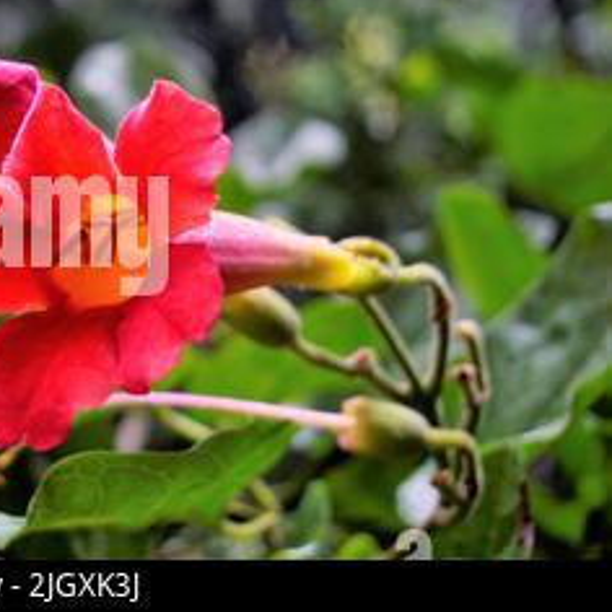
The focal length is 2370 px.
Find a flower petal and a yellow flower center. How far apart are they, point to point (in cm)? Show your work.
Flower petal: at (40, 377), depth ~ 34.4 cm
Yellow flower center: at (102, 252), depth ~ 36.0 cm
Difference across the image ~ 2.1 cm
Depth difference = 36.0 - 34.4 = 1.6 cm
Distance = sqrt(difference across the image**2 + depth difference**2) = sqrt(2.1**2 + 1.6**2) = 2.6 cm
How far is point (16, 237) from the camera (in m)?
0.349
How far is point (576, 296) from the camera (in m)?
0.472
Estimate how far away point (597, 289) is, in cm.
46.9
